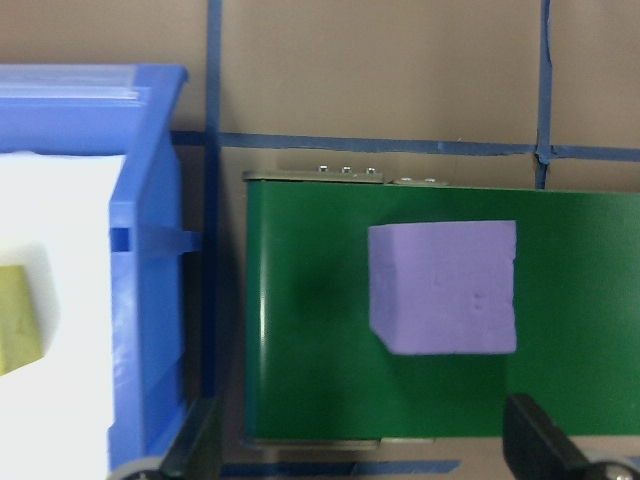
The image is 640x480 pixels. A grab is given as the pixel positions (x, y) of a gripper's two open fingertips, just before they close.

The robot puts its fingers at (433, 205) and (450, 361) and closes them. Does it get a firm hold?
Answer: Yes

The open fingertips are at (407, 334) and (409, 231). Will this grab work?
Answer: No

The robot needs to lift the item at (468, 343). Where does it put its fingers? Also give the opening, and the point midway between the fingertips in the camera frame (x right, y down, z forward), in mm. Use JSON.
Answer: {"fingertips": [[411, 357], [469, 205]], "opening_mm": 90, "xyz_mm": [65, 23, 256]}

